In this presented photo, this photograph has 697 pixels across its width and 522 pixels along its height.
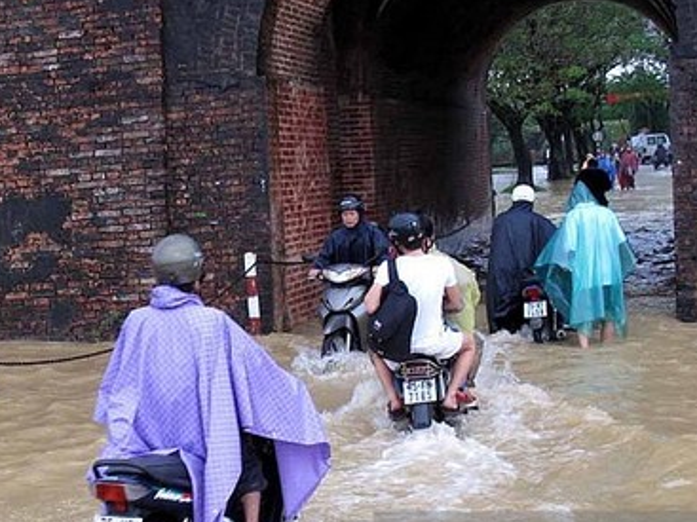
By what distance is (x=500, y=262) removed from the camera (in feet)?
42.4

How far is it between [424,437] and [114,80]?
6.56 m

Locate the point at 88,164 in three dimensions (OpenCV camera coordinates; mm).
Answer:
(-2436, -910, 14048)

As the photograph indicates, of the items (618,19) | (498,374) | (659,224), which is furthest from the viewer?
(618,19)

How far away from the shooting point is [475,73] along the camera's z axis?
26.2 m

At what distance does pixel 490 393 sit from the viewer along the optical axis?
33.4 ft

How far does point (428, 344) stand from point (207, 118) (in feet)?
18.7

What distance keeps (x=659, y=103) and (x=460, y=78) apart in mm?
46424

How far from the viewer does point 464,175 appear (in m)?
25.0

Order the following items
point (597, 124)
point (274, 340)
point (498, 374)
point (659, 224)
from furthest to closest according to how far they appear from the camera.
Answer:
point (597, 124), point (659, 224), point (274, 340), point (498, 374)

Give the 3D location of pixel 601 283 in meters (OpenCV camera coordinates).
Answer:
(2.04, 0.19, 12.42)

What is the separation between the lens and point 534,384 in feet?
35.5

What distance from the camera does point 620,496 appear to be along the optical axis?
294 inches

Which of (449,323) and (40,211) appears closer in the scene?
(449,323)

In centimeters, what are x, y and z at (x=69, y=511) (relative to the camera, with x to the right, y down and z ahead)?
(-146, 131, 776)

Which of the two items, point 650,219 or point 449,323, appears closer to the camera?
point 449,323

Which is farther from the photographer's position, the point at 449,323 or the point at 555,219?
the point at 555,219

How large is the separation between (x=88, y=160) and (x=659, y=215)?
66.8 ft

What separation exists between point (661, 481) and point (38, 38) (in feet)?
27.7

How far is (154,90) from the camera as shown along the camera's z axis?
13916 millimetres

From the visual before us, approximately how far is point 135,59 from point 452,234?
10.6 meters

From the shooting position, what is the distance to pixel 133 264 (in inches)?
550

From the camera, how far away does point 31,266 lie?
560 inches
